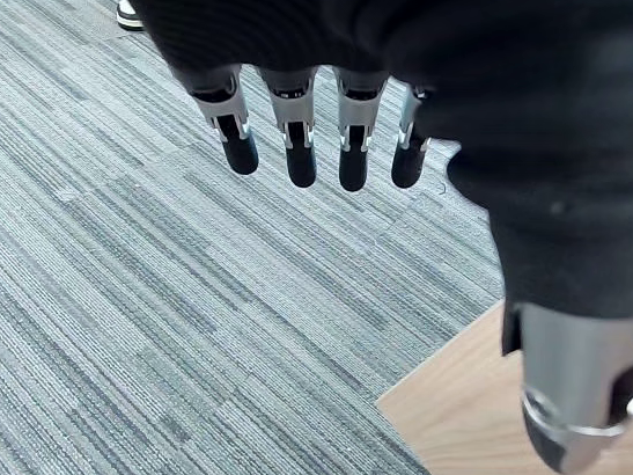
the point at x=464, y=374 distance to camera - 31.2 centimetres
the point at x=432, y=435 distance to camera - 39.6 centimetres
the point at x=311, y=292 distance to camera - 64.8 centimetres
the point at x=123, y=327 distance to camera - 55.3 centimetres
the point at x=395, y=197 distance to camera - 84.1 centimetres
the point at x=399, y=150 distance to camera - 15.2 centimetres
